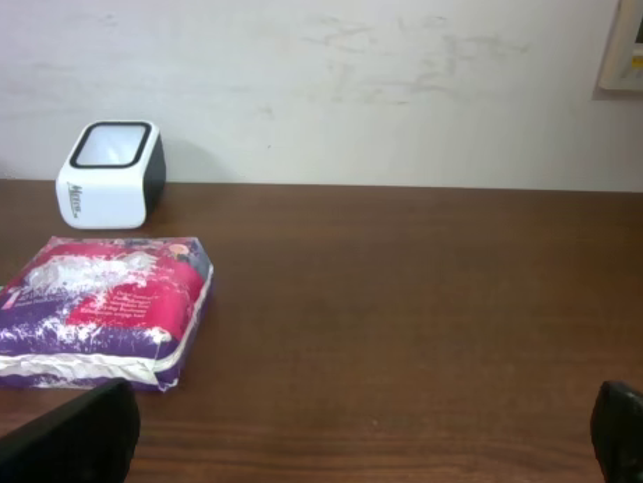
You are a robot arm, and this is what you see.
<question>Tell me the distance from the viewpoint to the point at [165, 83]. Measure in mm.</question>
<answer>About 568 millimetres.</answer>
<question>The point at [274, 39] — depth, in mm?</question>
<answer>Roughly 532 millimetres.</answer>
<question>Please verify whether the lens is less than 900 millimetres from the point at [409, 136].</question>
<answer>yes</answer>
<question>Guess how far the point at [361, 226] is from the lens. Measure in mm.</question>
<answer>It's about 517 millimetres away.</answer>
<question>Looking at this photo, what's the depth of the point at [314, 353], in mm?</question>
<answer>I'd say 342 millimetres.</answer>
